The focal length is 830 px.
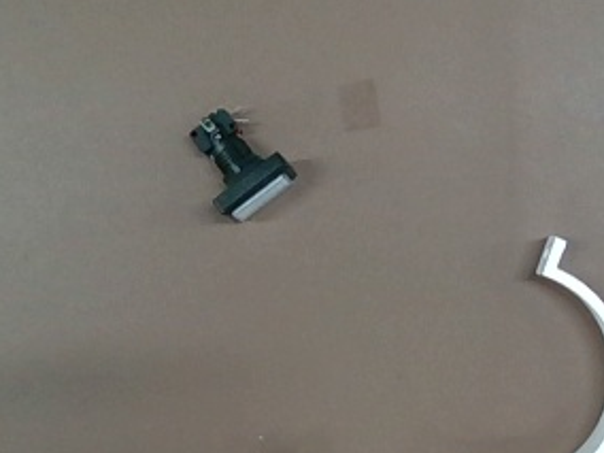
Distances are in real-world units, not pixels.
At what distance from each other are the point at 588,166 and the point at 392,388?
7.39 inches

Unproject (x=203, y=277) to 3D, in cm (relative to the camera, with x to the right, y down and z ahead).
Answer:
(-6.3, 3.4, 53.7)

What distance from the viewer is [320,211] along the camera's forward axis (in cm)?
53.0

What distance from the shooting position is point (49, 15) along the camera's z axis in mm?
545

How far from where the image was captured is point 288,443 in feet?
1.748

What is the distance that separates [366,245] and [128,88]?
0.178 m

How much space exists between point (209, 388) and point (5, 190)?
7.08 inches

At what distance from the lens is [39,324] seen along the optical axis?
21.54 inches

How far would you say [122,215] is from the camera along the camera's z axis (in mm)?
542

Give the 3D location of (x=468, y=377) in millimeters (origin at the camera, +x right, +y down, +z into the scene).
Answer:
(108, 98, 522)

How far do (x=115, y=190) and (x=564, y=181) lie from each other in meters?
0.284

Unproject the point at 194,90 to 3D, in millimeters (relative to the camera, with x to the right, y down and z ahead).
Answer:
(-66, -83, 537)

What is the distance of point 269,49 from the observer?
533 mm

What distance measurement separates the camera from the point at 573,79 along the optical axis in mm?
516

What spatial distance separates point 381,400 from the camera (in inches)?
20.75

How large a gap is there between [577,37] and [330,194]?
0.593 feet

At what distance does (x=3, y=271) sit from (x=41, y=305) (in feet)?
0.106

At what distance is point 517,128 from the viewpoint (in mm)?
519
